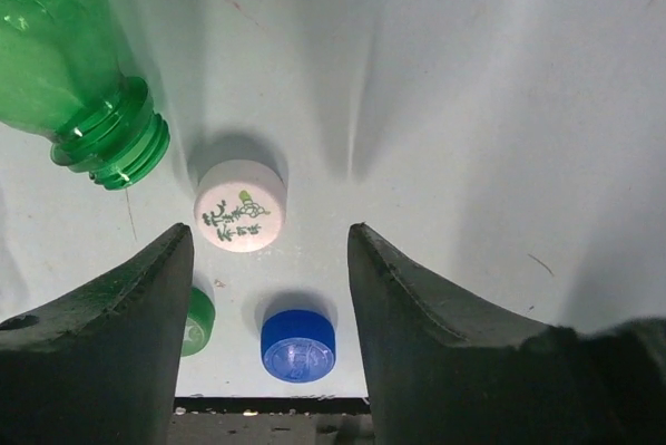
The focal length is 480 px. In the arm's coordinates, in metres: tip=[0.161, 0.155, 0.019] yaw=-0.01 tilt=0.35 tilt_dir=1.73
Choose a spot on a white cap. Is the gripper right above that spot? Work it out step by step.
White cap: at (242, 193)
Spot straight below the gripper: (269, 235)
Error right in the picture ≈ -0.008 m
Error up in the picture ≈ 0.014 m
Picture right, in the arm's axes = (cos(yaw), sin(yaw)) = (cos(-0.01), sin(-0.01)) = (1.000, -0.010)
Picture up, in the arm's axes = (-sin(yaw), cos(yaw)) = (0.010, 1.000)
Move = error right · picture right + error up · picture up = -0.008 · (1.000, -0.010) + 0.014 · (0.010, 1.000) = (-0.008, 0.014) m
Goal = tip + move = (0.161, 0.155) + (-0.008, 0.014) = (0.153, 0.169) m
Length of the move = √((-0.008)² + 0.014²) = 0.016 m
Lined up (within 0.02 m)? 0.016 < 0.02, so yes
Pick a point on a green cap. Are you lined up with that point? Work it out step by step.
Green cap: at (199, 321)
Spot straight below the gripper: (269, 235)
Error right in the picture ≈ -0.028 m
Error up in the picture ≈ -0.047 m
Picture right, in the arm's axes = (cos(yaw), sin(yaw)) = (cos(-0.01), sin(-0.01)) = (1.000, -0.010)
Picture up, in the arm's axes = (-sin(yaw), cos(yaw)) = (0.010, 1.000)
Move = error right · picture right + error up · picture up = -0.028 · (1.000, -0.010) + (-0.047) · (0.010, 1.000) = (-0.028, -0.047) m
Goal = tip + move = (0.161, 0.155) + (-0.028, -0.047) = (0.133, 0.108) m
Length of the move = √((-0.028)² + (-0.047)²) = 0.055 m
Lined up (within 0.02 m)? 0.055 ≥ 0.02, so no
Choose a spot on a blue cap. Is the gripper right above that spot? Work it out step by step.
Blue cap: at (297, 339)
Spot straight below the gripper: (269, 235)
Error right in the picture ≈ 0.010 m
Error up in the picture ≈ -0.055 m
Picture right, in the arm's axes = (cos(yaw), sin(yaw)) = (cos(-0.01), sin(-0.01)) = (1.000, -0.010)
Picture up, in the arm's axes = (-sin(yaw), cos(yaw)) = (0.010, 1.000)
Move = error right · picture right + error up · picture up = 0.010 · (1.000, -0.010) + (-0.055) · (0.010, 1.000) = (0.009, -0.055) m
Goal = tip + move = (0.161, 0.155) + (0.009, -0.055) = (0.170, 0.100) m
Length of the move = √(0.009² + (-0.055)²) = 0.056 m
Lined up (within 0.02 m)? 0.056 ≥ 0.02, so no
